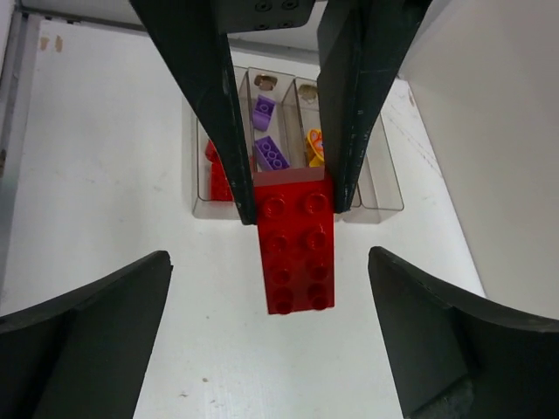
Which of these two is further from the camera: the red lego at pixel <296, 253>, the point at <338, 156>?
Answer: The red lego at pixel <296, 253>
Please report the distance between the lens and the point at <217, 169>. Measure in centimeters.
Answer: 48.6 centimeters
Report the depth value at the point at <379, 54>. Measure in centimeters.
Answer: 9.9 centimeters
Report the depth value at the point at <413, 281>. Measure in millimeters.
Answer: 102 millimeters
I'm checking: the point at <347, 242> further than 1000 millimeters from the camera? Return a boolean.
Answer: False
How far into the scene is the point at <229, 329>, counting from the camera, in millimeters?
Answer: 428 millimeters
